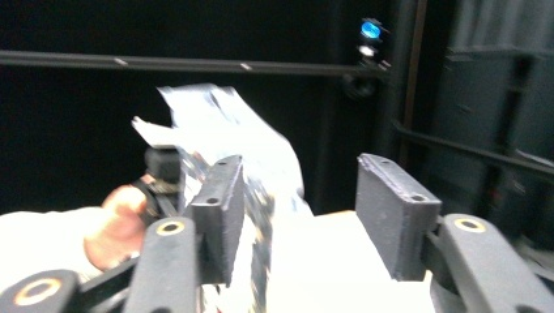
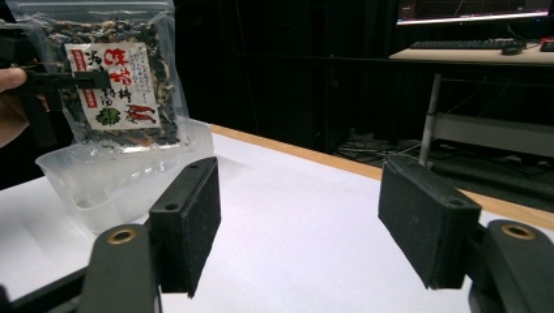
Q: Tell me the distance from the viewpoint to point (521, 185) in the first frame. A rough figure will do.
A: 1.4 m
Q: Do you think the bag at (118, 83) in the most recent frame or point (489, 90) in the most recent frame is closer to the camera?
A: the bag at (118, 83) in the most recent frame
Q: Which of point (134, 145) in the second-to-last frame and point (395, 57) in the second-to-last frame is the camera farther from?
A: point (395, 57) in the second-to-last frame
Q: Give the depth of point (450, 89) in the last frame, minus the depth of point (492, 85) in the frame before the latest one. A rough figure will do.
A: 0.5 m
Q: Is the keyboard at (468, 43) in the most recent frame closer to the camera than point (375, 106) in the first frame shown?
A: yes
